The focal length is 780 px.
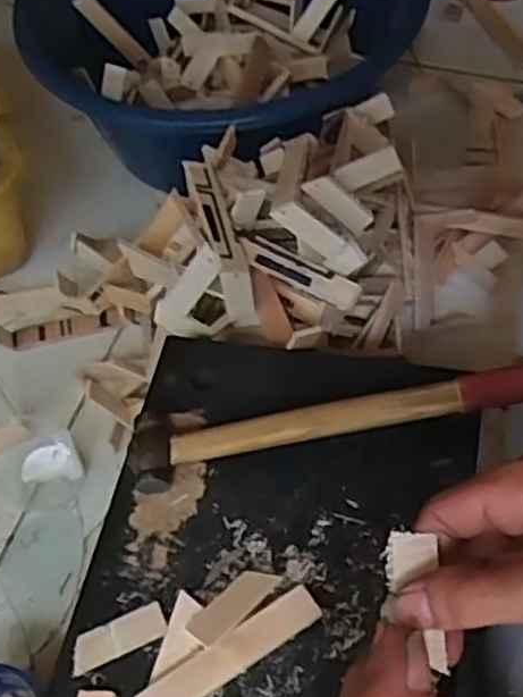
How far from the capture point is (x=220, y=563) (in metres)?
0.418

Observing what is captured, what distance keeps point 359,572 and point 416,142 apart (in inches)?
16.07

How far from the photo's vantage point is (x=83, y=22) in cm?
77.4

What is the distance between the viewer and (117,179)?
30.20 inches

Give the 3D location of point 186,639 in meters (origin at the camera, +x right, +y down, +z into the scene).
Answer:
(-0.038, 0.146, 0.386)

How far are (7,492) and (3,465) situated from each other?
0.021m

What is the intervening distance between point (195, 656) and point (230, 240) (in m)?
0.260

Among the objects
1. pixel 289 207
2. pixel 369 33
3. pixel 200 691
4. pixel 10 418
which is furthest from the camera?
pixel 369 33

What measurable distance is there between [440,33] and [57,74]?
0.418m

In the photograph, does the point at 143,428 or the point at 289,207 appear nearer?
the point at 143,428

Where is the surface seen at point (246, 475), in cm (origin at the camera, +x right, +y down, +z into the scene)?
(-0.8, 7.3, 44.7)

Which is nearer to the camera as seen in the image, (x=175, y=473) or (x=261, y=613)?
(x=261, y=613)

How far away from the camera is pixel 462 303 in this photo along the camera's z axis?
664 mm

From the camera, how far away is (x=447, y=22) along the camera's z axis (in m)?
0.865

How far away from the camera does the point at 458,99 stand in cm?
77.4

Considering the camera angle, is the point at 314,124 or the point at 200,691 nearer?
the point at 200,691

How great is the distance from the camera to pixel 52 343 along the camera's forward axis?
26.52 inches

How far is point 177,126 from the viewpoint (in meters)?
0.613

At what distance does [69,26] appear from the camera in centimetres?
75.7

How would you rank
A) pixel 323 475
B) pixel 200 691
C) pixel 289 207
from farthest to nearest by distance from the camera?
1. pixel 289 207
2. pixel 323 475
3. pixel 200 691

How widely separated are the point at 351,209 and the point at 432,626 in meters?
0.323

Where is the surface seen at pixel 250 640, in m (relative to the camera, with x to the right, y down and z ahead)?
(-0.006, 0.147, 0.386)

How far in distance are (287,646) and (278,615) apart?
0.016m
